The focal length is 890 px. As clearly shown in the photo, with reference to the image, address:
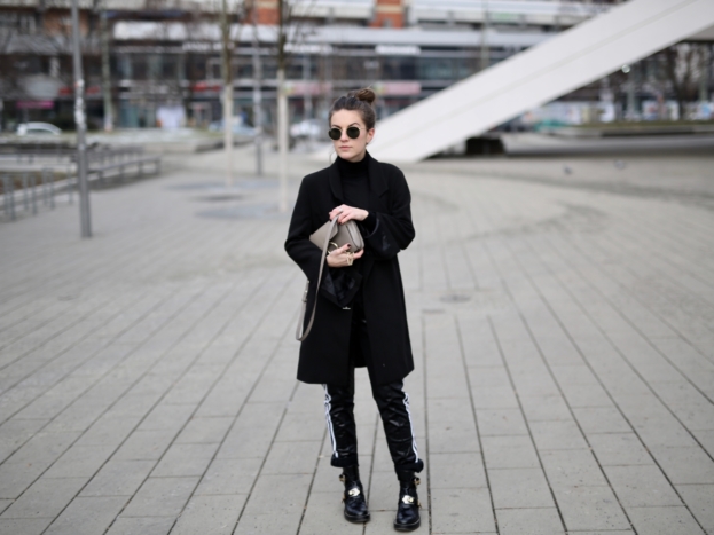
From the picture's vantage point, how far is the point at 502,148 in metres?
33.3

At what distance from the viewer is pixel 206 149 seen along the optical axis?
1753 inches

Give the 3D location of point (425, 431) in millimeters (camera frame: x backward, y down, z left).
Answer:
(-5326, 984, -413)

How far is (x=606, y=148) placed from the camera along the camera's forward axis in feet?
121

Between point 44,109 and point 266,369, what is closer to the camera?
point 266,369

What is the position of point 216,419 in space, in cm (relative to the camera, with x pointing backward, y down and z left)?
(-564, 97, 89)

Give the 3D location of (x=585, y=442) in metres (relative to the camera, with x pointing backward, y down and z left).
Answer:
(-5.04, 1.00, -1.30)

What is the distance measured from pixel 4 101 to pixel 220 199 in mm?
41694

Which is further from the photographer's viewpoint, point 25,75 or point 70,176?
point 25,75

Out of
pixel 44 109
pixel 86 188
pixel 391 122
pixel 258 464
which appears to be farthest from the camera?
pixel 44 109

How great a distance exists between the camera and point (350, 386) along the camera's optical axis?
4.09 m

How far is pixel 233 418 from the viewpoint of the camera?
5662 mm

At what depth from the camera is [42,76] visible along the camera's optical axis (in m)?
72.6

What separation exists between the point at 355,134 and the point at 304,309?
2.82 ft

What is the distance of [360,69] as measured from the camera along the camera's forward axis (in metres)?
73.9

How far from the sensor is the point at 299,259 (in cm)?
400

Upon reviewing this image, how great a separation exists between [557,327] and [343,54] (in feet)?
209

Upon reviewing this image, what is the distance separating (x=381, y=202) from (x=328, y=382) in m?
0.84

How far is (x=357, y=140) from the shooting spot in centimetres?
386

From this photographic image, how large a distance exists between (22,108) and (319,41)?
26.7 meters

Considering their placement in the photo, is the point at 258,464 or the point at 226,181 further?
the point at 226,181

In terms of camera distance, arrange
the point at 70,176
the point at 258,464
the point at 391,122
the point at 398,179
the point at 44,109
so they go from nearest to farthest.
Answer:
the point at 398,179
the point at 258,464
the point at 70,176
the point at 391,122
the point at 44,109

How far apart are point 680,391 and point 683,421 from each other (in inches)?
24.0
